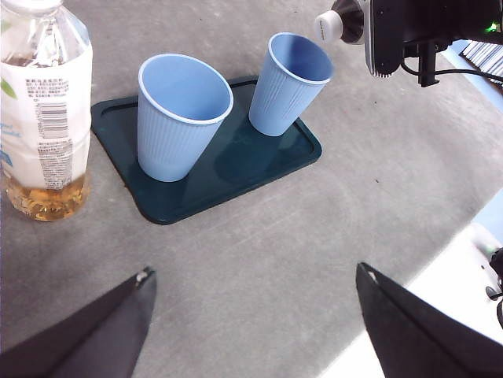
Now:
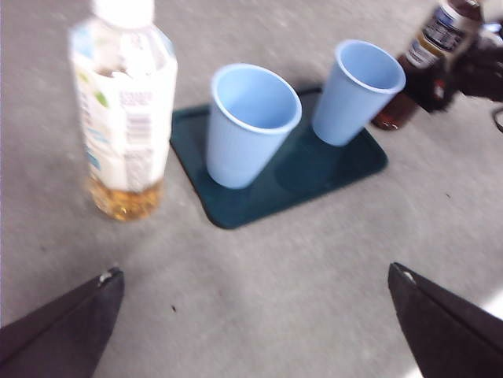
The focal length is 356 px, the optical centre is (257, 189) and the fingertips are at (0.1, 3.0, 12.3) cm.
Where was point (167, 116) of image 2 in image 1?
[85, 106]
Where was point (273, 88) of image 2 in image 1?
[204, 78]
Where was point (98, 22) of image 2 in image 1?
[3, 6]
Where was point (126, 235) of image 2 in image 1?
[48, 236]
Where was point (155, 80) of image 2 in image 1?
[70, 68]
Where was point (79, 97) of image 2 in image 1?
out of view
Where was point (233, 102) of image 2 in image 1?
[162, 93]
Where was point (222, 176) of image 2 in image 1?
[155, 169]
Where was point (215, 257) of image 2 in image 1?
[150, 253]
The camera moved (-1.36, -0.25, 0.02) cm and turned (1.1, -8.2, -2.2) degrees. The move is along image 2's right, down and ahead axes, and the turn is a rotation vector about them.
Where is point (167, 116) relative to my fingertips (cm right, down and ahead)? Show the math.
Match in image 1: (85, 106)
Lens distortion: small
With the camera's turn undone = (85, 106) rotated by (-1.1, 8.2, 2.2) degrees = (148, 112)
Shift in x = 148 - 167 = -19 px
Pixels from centre = 148 - 257 = -109 px
Depth = (focal length * move right - pixels from centre * move ahead) / shift = (356 * (-1.36) - (-109) * 0.02) / (-19) = (-484.16 - (-2.18)) / (-19) = -481.98 / (-19) = 25.4 cm
Right of the camera = (x - centre x) * depth / focal length = (167 - 257) * 25.4 / 356 = -6.4 cm
Down from the camera = (y - centre y) * depth / focal length = (116 - 189) * 25.4 / 356 = -5.2 cm
From the fingertips = (right, down, depth) - fingertips = (-6.4, -5.2, 25.4) - (0.1, 3.0, 12.3) = (-6.5, -8.2, 13.1) cm
Would closing now pinch that exact spot? no
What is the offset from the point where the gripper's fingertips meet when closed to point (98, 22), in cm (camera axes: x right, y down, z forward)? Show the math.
Match in image 1: (3, 6)
Lens distortion: small, but there's too little parallax to triangulate reliably
Depth ≈ 20.1 cm
Right of the camera ≈ -8.9 cm
Down from the camera ≈ -9.3 cm
From the fingertips = (right, down, depth) - fingertips = (-8.9, -9.3, 20.1) - (0.1, 3.0, 12.3) = (-9.0, -12.3, 7.8) cm
Would closing now pinch that exact spot? no
